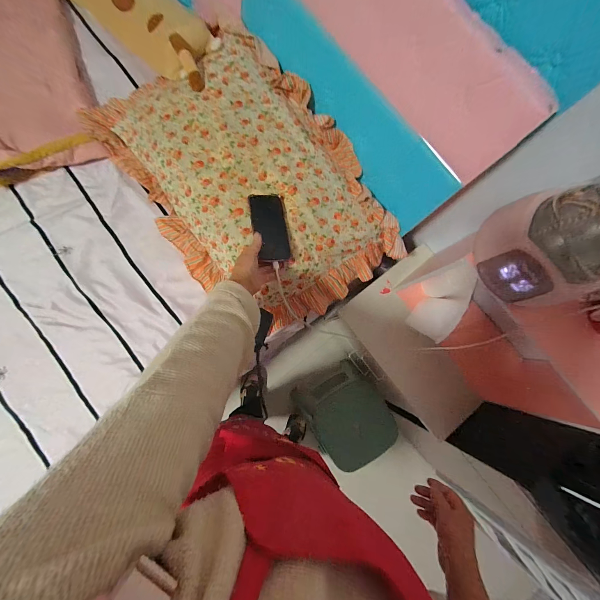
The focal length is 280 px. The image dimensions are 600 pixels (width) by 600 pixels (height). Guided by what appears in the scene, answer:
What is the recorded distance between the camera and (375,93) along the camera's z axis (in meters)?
0.572

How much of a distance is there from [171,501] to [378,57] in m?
0.721

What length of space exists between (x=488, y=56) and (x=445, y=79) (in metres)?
0.070

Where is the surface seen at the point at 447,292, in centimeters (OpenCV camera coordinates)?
(38.2, -1.9, 72.8)

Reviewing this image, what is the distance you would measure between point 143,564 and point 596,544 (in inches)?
36.84

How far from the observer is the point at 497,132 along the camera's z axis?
44.4 cm

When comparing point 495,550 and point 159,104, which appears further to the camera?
point 495,550

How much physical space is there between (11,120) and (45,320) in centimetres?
57.1

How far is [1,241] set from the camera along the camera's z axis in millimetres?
689

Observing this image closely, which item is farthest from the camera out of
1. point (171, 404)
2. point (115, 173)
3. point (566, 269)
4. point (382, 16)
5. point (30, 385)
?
point (115, 173)

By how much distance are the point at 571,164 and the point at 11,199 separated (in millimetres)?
1260

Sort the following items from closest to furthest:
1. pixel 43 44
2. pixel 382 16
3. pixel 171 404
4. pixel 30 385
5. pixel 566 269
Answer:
pixel 171 404
pixel 566 269
pixel 382 16
pixel 30 385
pixel 43 44

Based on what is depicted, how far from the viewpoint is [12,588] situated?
117 mm

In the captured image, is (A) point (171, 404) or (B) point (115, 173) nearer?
(A) point (171, 404)

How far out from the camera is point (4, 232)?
0.699 meters

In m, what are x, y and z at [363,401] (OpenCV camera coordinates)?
(0.229, 0.366, 1.009)

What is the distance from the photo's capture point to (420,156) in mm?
573

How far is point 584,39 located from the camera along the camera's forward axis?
0.353 m

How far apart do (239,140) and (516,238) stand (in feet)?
1.961

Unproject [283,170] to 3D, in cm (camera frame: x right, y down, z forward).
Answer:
(-3.8, -30.2, 65.6)

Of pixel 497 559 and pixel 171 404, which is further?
pixel 497 559

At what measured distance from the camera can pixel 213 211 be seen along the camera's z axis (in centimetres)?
64.1

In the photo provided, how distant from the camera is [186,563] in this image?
154 mm
